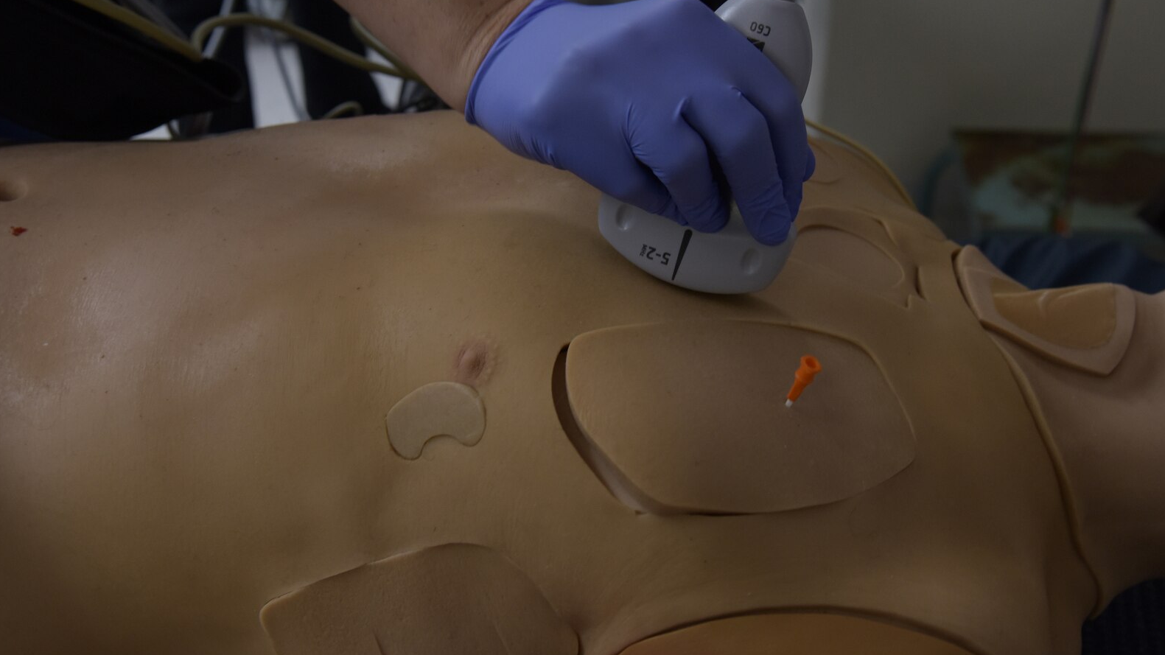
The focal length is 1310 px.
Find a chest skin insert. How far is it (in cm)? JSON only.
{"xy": [732, 415], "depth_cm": 44.7}
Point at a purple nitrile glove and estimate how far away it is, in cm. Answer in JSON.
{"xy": [650, 108], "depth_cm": 45.2}
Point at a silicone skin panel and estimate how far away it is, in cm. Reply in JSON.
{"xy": [796, 649], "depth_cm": 43.9}
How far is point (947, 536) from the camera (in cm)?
45.5
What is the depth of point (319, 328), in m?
0.469
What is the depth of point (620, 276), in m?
0.480
